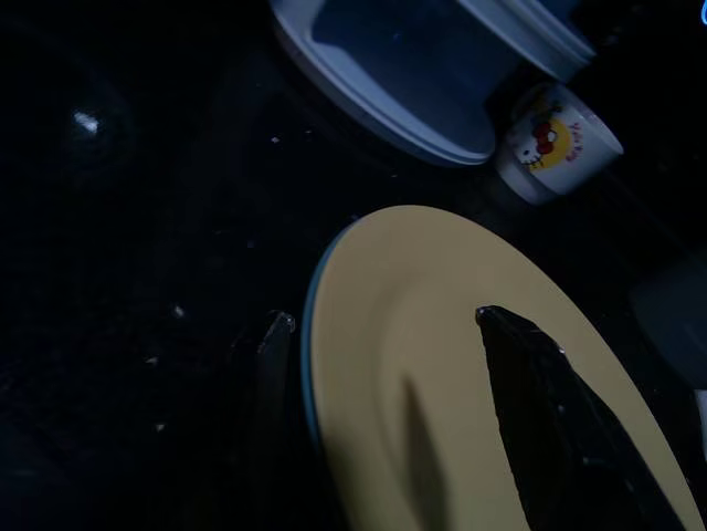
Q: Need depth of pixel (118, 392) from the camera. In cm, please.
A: 13.2
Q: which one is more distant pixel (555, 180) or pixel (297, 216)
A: pixel (555, 180)
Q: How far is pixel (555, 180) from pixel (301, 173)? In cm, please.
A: 25.4
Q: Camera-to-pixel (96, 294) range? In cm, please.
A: 14.5
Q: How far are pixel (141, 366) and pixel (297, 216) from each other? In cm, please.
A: 11.0
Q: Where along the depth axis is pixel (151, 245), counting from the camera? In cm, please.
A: 16.9
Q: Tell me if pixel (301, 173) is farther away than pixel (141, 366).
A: yes
